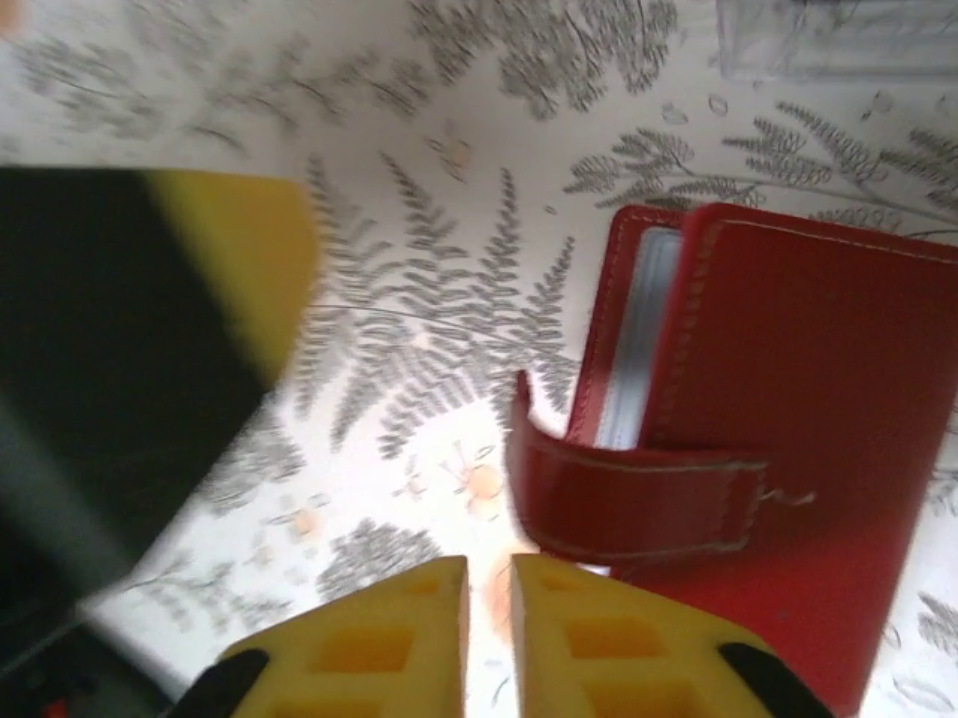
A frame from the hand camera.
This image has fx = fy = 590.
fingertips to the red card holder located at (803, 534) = 6.4 centimetres.
